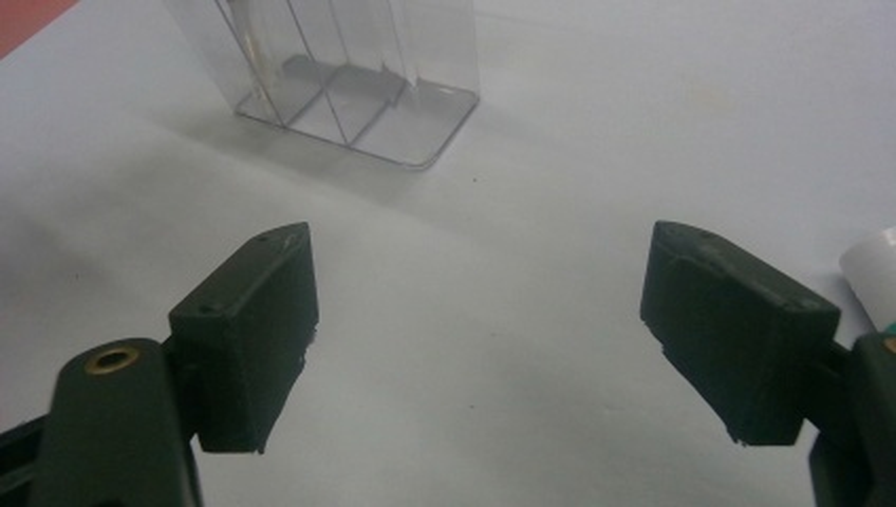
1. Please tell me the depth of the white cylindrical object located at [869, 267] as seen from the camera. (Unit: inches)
approx. 5.3 inches
